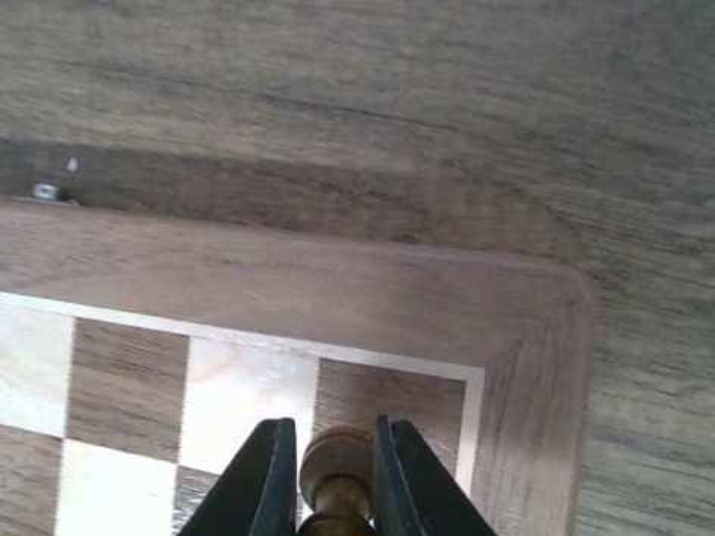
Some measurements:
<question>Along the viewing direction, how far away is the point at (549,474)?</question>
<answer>It's 11.9 cm away.</answer>
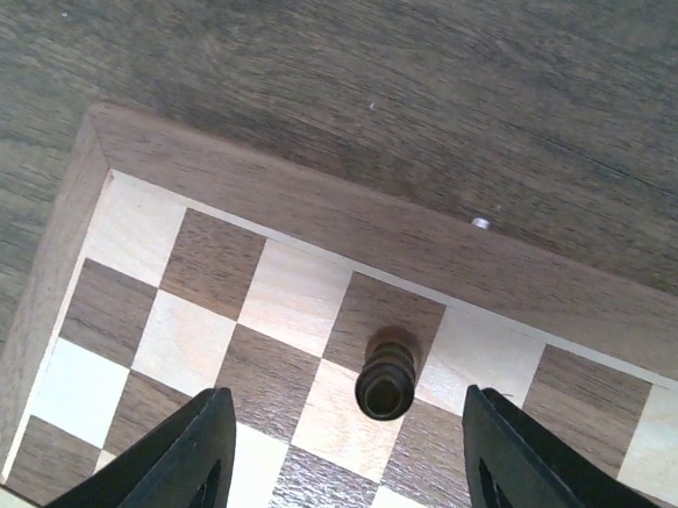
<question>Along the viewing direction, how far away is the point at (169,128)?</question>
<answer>It's 15.7 cm away.</answer>
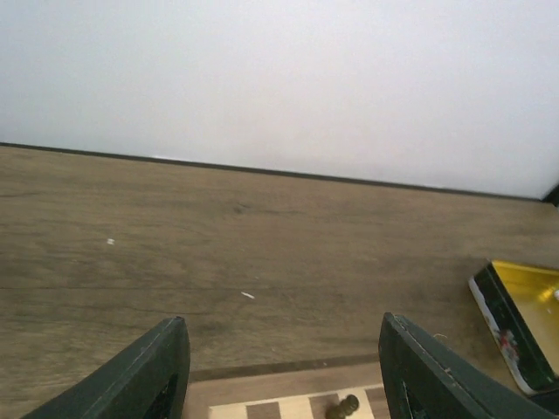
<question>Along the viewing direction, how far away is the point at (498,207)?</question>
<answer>It's 71.3 cm away.</answer>
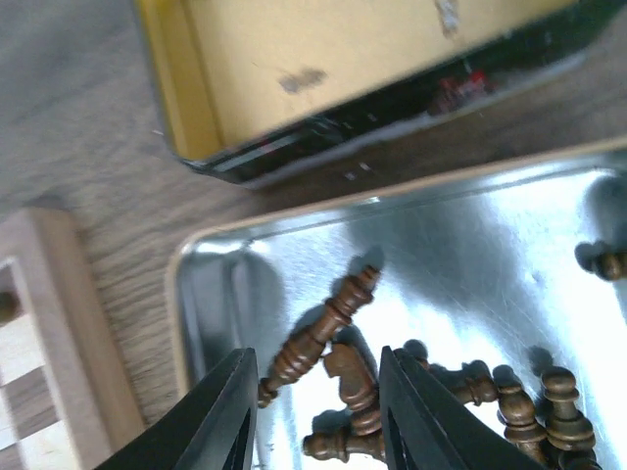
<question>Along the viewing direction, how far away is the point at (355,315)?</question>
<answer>It's 17.5 cm away.</answer>
